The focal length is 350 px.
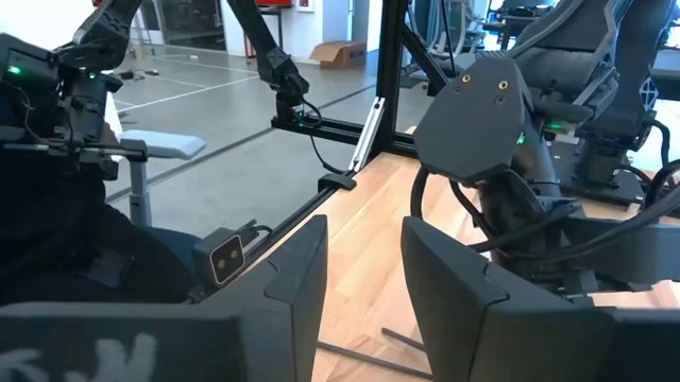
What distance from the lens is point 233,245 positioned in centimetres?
36.6

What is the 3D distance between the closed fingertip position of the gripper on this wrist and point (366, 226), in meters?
0.366

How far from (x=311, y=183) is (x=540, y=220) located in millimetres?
1984

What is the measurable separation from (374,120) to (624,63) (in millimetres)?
361

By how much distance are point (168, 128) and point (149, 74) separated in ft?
7.293

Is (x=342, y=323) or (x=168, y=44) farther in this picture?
(x=168, y=44)

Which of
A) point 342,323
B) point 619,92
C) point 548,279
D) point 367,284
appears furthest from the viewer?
point 619,92

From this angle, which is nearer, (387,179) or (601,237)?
(601,237)

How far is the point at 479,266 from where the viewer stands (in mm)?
73

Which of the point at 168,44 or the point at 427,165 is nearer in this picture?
the point at 427,165

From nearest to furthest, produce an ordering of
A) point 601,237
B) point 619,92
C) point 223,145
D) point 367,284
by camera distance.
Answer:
point 601,237
point 367,284
point 619,92
point 223,145

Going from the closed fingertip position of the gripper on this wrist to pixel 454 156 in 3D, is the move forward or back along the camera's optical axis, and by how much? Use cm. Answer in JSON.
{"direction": "forward", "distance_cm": 9.5}

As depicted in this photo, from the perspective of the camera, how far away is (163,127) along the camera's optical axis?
9.862 feet

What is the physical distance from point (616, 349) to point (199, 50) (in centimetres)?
640.2

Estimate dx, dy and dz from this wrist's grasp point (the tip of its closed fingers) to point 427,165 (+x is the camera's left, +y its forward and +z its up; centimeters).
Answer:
(-4.5, 10.3, 3.6)

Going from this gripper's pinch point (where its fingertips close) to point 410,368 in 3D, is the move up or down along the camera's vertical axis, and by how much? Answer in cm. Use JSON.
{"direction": "down", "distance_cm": 13.2}

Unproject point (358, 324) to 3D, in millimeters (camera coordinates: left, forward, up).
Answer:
(-21, 332, -128)

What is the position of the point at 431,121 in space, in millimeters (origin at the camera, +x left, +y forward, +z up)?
(-60, 218, 45)

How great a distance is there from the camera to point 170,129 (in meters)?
2.958

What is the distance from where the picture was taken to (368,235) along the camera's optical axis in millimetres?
456

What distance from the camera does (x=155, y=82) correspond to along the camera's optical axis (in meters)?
4.368

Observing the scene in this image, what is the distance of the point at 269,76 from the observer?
0.723 m

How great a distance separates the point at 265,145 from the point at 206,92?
1.770 m

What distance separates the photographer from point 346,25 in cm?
527.1

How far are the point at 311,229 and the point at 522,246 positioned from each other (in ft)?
0.650

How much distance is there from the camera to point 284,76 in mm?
717

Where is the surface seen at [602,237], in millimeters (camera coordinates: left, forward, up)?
(-158, 202, -27)
